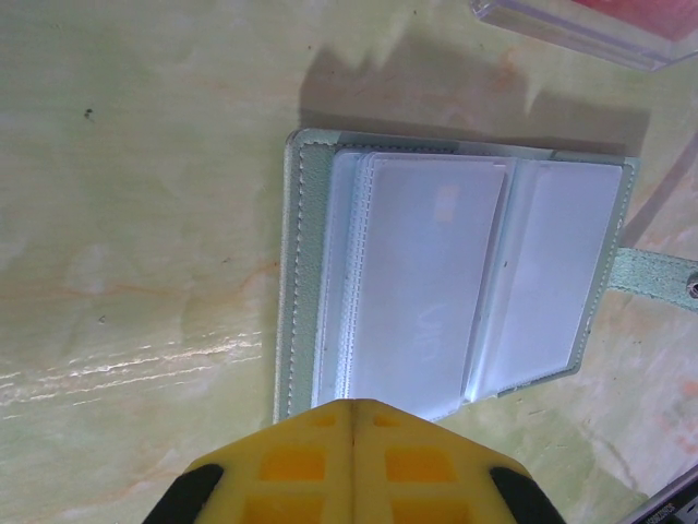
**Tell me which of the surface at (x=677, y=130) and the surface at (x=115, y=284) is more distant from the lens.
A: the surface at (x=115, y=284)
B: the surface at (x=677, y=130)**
B

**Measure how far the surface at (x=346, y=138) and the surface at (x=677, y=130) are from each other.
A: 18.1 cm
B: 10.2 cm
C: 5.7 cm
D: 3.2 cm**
A

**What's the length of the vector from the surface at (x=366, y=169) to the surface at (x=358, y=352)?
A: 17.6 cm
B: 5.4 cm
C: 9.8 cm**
B

